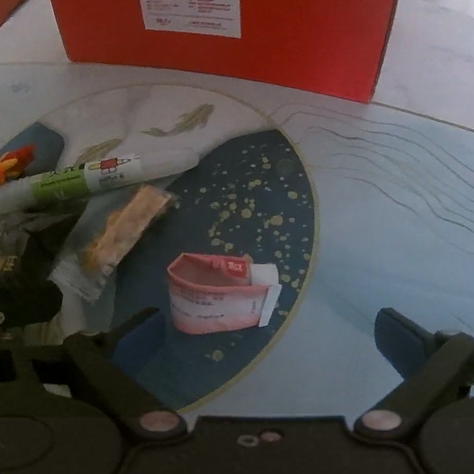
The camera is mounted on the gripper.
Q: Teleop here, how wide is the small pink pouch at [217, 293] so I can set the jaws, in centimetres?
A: 4.5 cm.
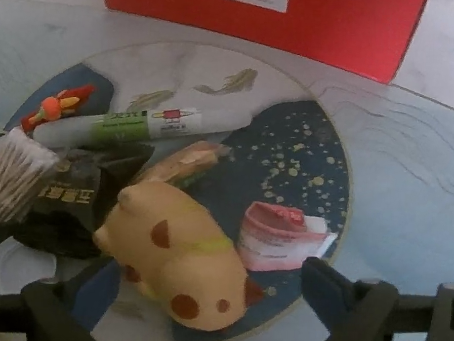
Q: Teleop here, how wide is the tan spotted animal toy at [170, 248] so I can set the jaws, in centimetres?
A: 4.4 cm.
